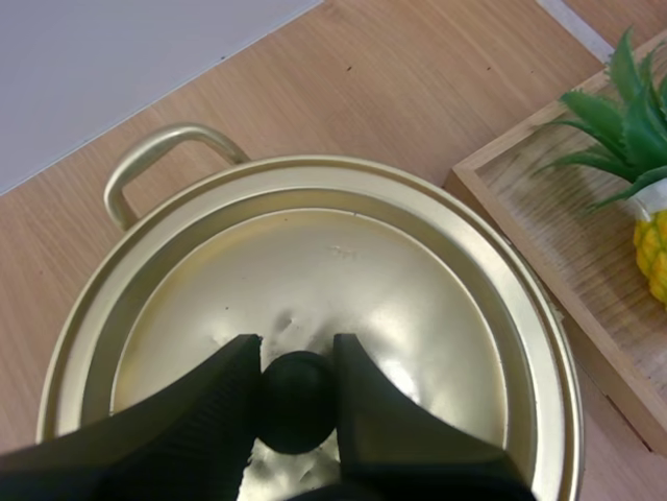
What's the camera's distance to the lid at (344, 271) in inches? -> Its depth is about 5.6 inches.
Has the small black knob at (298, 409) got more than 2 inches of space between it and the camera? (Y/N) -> Y
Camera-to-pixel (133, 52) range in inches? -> I'd estimate 8.7 inches.
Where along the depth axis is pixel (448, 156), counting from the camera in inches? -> I'd say 9.1 inches.
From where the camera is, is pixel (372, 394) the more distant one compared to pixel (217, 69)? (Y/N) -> N
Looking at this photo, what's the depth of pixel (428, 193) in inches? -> The camera is 5.8 inches from pixel (428, 193).
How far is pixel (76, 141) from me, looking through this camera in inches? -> Roughly 9.7 inches from the viewpoint.
